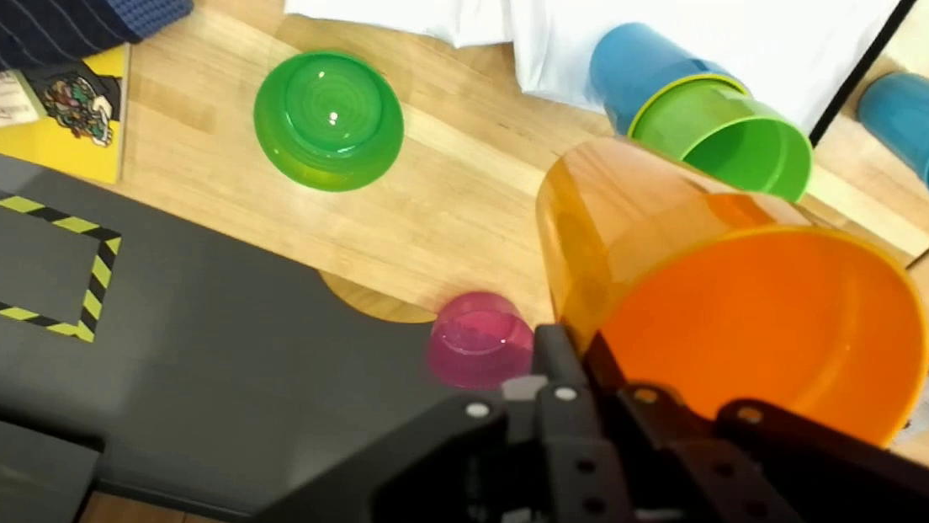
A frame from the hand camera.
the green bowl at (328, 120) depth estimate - 532mm
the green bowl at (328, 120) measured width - 118mm
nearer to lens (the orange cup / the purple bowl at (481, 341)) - The orange cup
